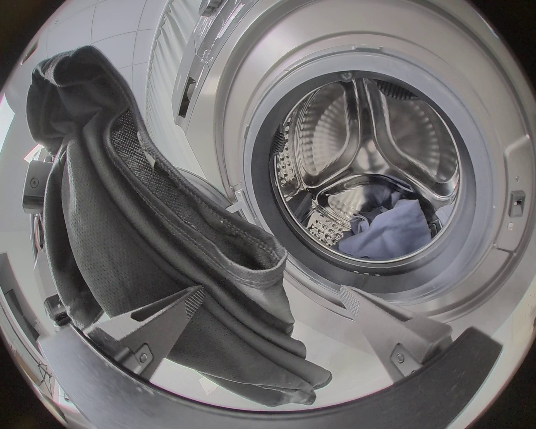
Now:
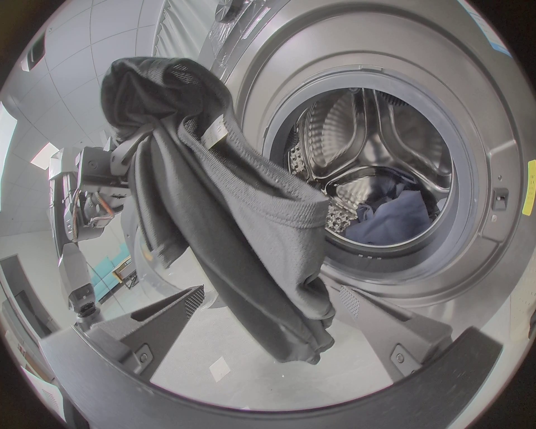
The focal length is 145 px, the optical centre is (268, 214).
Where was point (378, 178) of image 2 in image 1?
[372, 187]
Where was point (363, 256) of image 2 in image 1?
[358, 272]
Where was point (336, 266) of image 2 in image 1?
[329, 284]
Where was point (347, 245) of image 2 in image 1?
[341, 259]
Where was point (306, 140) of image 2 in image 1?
[296, 147]
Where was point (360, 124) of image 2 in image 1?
[353, 131]
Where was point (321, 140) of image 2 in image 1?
[312, 148]
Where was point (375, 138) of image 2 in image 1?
[369, 145]
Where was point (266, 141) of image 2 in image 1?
[247, 143]
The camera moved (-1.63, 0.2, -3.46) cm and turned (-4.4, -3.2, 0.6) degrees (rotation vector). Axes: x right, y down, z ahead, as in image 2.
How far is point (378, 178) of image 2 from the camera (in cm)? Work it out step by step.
Match in image 1: (372, 187)
Lens distortion: too large to triangulate
Depth by eye ≈ 39.5 cm
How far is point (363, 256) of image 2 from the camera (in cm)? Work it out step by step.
Match in image 1: (358, 272)
Lens distortion: too large to triangulate
Depth by eye ≈ 27.1 cm
